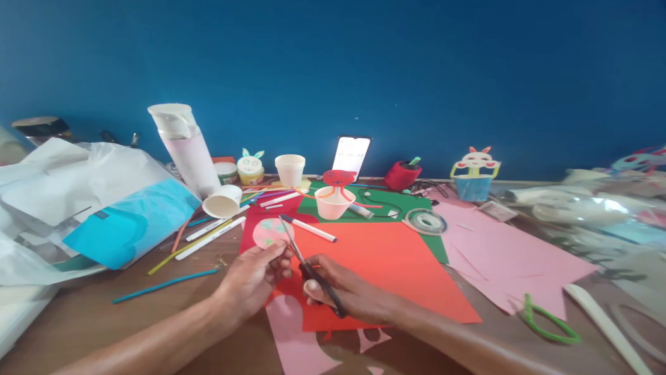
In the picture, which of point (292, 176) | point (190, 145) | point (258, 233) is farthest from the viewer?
point (292, 176)

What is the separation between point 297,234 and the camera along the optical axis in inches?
14.69

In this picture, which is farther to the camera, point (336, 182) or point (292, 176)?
point (292, 176)

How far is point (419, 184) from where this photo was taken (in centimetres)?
58.4

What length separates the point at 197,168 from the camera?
340mm

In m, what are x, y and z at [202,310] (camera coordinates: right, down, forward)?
(-0.131, 0.165, 0.182)

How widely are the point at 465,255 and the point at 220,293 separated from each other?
41.5 cm

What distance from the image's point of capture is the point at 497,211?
509 mm

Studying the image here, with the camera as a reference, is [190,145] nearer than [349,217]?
Yes

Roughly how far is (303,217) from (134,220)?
0.282 metres

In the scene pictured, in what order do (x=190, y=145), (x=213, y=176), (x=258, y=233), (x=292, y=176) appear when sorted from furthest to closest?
(x=292, y=176) → (x=213, y=176) → (x=190, y=145) → (x=258, y=233)

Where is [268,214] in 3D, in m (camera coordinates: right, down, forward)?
(-0.137, 0.077, 0.403)

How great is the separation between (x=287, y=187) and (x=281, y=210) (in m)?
0.092

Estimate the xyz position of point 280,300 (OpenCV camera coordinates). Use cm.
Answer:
(-7.4, 21.2, 27.3)

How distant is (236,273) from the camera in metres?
0.213

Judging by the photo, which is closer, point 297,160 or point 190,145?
point 190,145

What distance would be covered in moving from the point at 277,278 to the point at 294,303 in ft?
0.179

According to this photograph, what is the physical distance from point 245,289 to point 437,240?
36.8 centimetres

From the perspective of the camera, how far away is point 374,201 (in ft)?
1.640

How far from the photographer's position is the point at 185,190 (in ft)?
1.077

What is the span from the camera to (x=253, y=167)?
0.448 meters

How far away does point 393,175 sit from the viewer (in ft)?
1.752

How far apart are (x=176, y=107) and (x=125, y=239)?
0.872 ft
